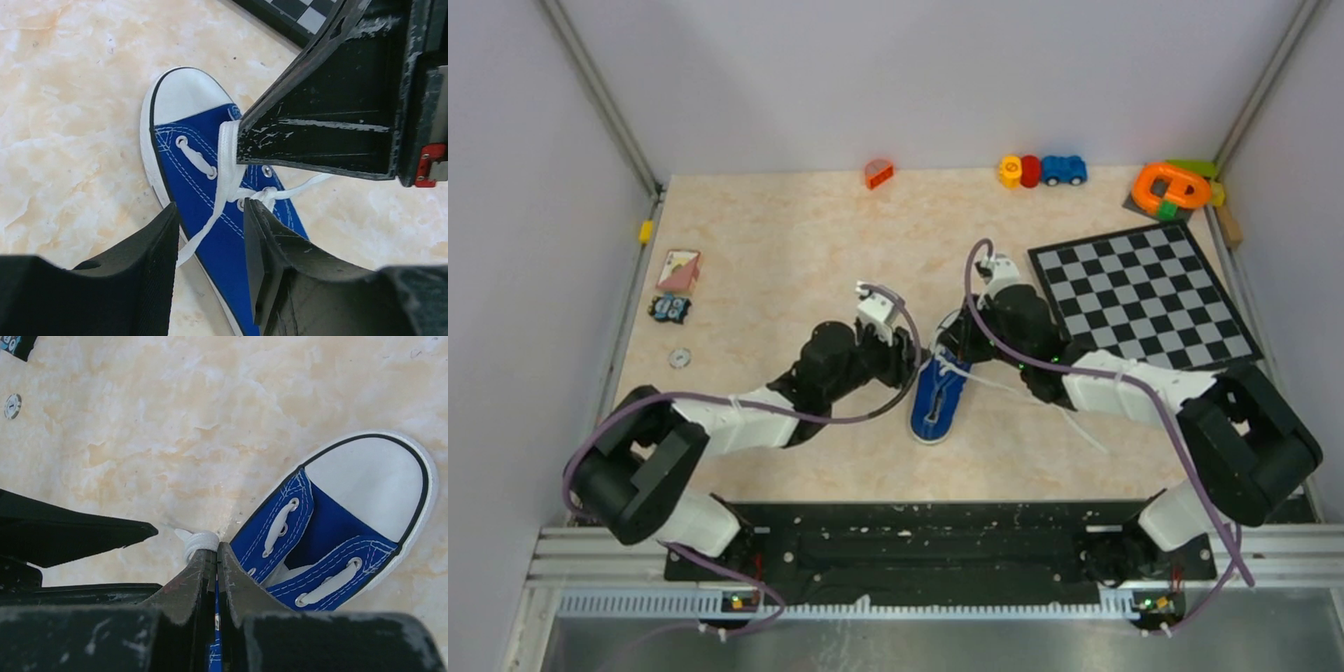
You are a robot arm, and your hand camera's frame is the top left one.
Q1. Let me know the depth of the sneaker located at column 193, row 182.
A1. ~8.7 inches.

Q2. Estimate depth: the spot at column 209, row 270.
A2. ~8.0 inches.

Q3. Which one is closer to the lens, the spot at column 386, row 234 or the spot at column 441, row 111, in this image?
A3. The spot at column 441, row 111.

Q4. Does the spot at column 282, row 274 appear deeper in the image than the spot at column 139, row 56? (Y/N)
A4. N.

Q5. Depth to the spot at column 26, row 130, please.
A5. ~9.3 inches.

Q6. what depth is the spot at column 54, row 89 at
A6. ~10.1 inches.

